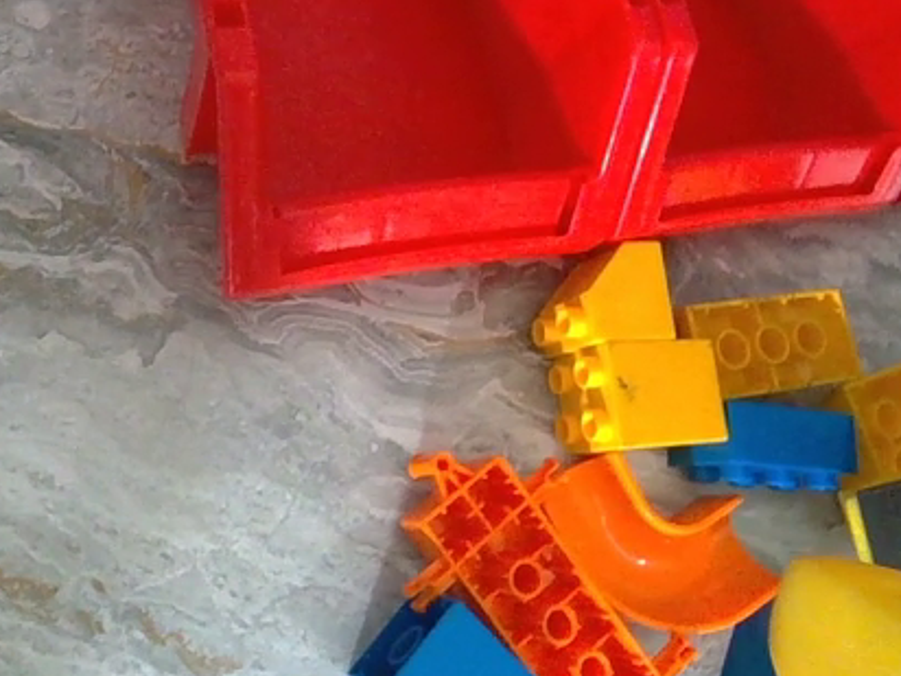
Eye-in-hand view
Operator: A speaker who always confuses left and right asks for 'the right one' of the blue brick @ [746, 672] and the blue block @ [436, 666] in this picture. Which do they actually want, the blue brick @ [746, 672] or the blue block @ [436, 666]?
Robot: the blue block
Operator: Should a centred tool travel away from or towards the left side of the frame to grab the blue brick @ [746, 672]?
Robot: away from
